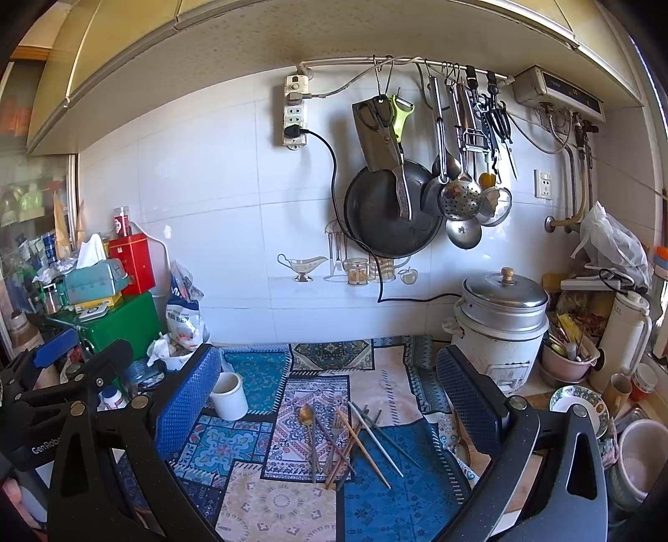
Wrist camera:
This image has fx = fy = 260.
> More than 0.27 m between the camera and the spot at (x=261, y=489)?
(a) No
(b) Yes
(b) Yes
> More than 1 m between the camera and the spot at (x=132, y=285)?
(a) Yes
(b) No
(b) No
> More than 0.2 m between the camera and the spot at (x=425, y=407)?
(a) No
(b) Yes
(b) Yes
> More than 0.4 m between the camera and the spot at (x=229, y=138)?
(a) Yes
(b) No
(a) Yes
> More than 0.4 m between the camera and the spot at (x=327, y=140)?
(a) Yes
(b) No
(a) Yes
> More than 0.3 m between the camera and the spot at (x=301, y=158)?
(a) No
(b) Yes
(b) Yes
